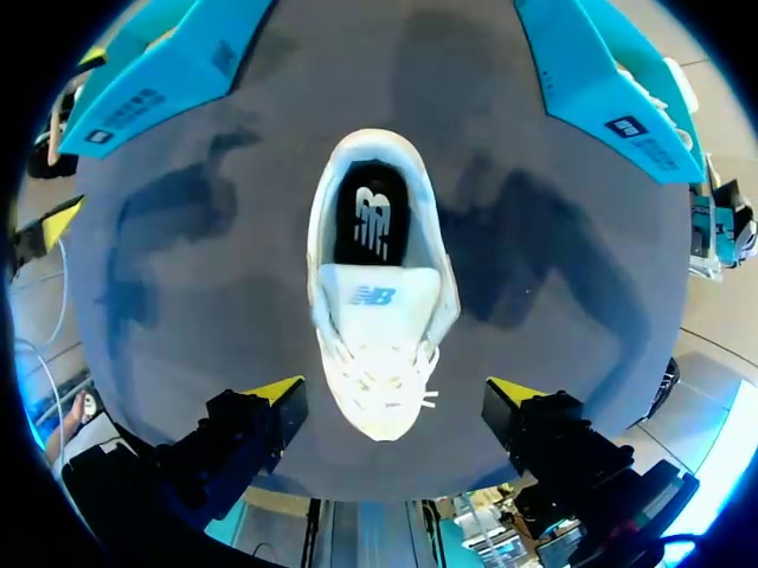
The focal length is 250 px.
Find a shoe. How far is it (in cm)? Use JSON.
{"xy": [383, 290], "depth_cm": 14.0}
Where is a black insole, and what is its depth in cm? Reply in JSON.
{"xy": [372, 195], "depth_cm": 18.9}
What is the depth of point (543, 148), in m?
0.23
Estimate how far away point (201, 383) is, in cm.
26.0
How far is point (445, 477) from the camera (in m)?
0.33
